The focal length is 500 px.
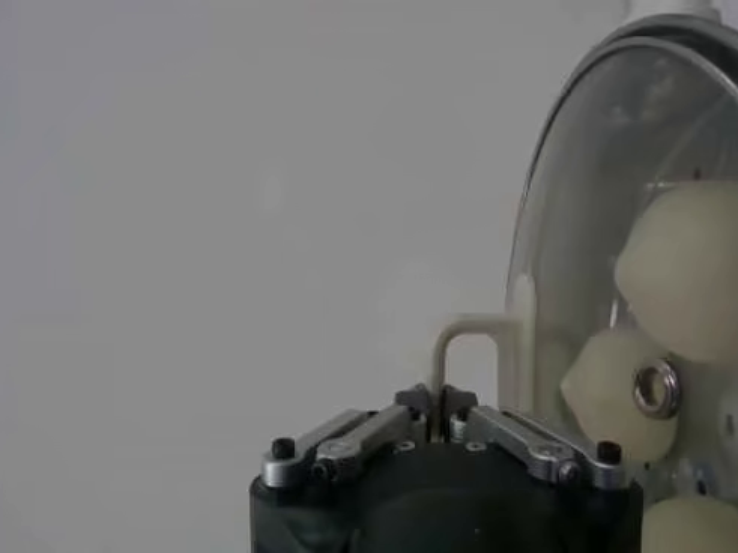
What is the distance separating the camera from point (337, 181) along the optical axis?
1.887 ft

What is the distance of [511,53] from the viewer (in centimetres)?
59.7

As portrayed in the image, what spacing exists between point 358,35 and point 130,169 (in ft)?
1.003

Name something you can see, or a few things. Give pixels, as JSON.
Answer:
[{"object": "glass lid", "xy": [583, 196]}]

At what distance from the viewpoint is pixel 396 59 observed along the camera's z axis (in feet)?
1.943

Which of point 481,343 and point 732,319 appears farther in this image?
point 481,343

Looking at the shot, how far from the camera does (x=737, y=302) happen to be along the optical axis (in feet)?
0.514

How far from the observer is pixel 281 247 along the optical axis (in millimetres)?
567

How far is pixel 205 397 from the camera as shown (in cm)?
55.4

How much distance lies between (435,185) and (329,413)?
0.286 meters

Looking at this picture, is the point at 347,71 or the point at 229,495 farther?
the point at 347,71

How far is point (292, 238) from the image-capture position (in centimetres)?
56.8

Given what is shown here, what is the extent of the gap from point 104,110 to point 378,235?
338 mm

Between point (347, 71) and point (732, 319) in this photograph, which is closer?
point (732, 319)

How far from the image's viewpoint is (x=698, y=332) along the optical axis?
16.6cm

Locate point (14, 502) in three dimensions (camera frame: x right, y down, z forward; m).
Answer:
(-0.379, 0.242, 0.554)

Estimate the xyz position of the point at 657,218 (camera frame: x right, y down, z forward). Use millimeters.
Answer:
(107, -21, 176)

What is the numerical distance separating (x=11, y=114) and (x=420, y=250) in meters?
0.479
